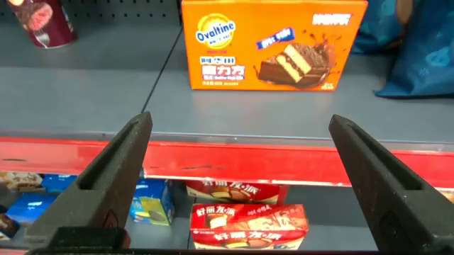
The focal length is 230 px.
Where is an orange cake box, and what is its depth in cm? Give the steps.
Position in the image: (272, 42)
Edges: (186, 45), (351, 45)
Size in pixels = 351 - 186 = 165 px
Real size ≈ 17.2 cm
Depth = focal length * real size / size in pixels = 230 * 17.2 / 165 = 24.0 cm
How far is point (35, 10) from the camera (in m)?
0.325
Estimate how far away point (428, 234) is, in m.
0.062
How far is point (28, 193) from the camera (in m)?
0.565
